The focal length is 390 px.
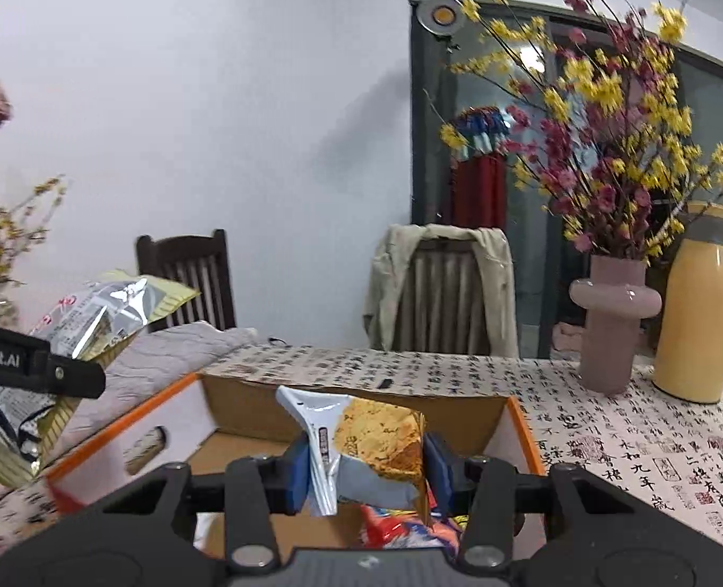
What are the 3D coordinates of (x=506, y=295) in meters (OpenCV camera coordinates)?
(0.505, -0.003, 1.320)

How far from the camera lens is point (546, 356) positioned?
1985 mm

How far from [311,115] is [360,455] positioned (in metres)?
1.988

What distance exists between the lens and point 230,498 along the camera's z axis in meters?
0.070

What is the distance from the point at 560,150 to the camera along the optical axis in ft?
1.630

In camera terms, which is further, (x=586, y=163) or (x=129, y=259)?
(x=129, y=259)

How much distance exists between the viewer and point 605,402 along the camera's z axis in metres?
0.465

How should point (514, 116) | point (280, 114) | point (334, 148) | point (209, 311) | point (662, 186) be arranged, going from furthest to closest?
1. point (334, 148)
2. point (280, 114)
3. point (209, 311)
4. point (514, 116)
5. point (662, 186)

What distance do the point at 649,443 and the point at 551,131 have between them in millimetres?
432

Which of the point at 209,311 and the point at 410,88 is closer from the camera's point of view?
the point at 209,311

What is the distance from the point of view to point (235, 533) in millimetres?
58

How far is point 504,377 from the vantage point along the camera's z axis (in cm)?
57.2

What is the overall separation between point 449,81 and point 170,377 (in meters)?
1.987

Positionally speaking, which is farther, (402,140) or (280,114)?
(402,140)

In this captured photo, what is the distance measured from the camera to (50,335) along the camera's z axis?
16.3cm

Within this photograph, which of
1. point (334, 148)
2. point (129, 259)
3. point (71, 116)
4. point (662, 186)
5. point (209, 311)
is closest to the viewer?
point (662, 186)

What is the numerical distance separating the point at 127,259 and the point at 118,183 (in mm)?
198

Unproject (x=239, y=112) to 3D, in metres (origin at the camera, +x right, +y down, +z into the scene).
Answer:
(-0.469, -0.715, 1.371)

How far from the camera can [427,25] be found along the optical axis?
51.88 inches

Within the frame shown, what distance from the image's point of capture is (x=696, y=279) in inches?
17.22

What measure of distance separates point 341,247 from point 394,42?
1197 millimetres

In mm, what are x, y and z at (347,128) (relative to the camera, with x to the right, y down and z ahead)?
(-73, -843, 1886)

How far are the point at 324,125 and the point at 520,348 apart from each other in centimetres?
157.4
